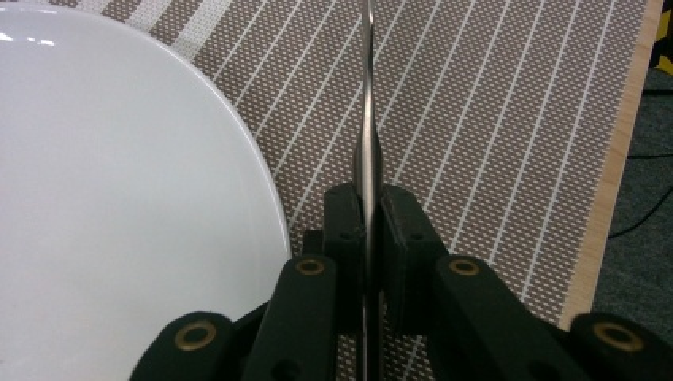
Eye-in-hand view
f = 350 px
Check if the surface at x=183, y=132 is closer to camera than the surface at x=405, y=299. Answer: Nope.
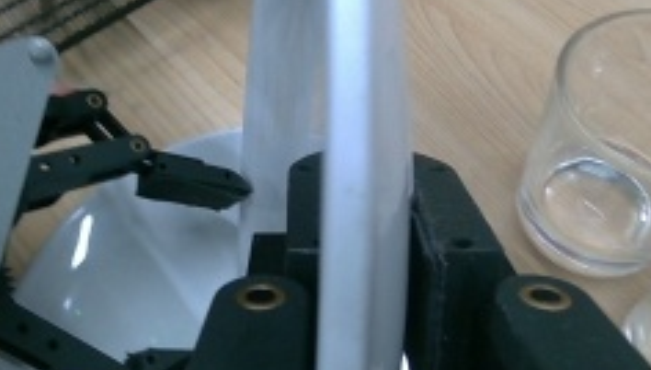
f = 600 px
Check if the surface at x=23, y=75 is closer to camera than the surface at x=158, y=249. Answer: Yep.
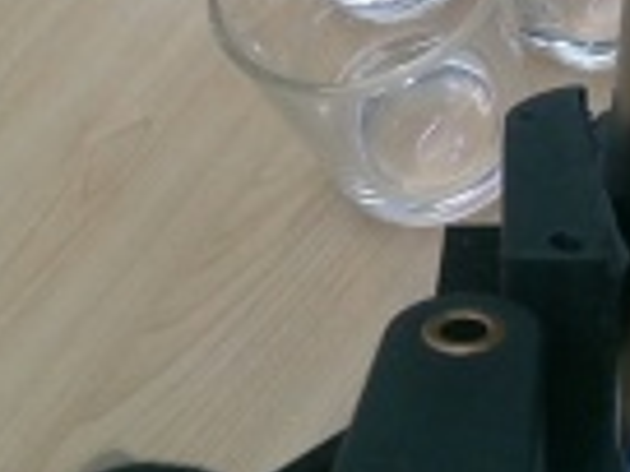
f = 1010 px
Check if the surface at x=159, y=428 is closer to camera than the surface at x=451, y=53. Answer: Nope.
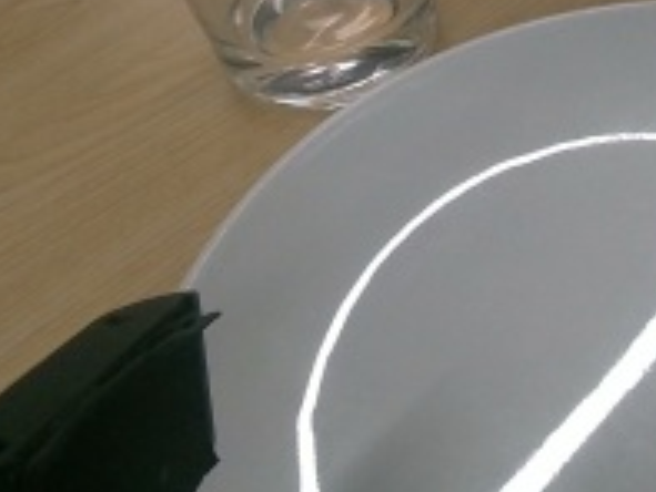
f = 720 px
Check if the surface at x=21, y=317 is closer to camera than the surface at x=304, y=443. Answer: Nope.
